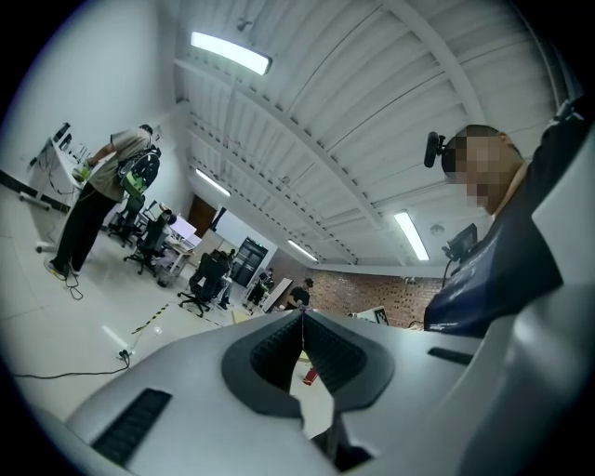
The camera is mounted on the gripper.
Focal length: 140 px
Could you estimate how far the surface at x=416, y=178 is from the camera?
1.42 m, roughly.

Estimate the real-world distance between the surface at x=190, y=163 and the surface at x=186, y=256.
approx 2.83 m

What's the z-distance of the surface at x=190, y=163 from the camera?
3.36 m or so.

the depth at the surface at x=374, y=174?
Close to 1.71 m.

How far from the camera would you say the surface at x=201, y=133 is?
About 2.28 m from the camera.

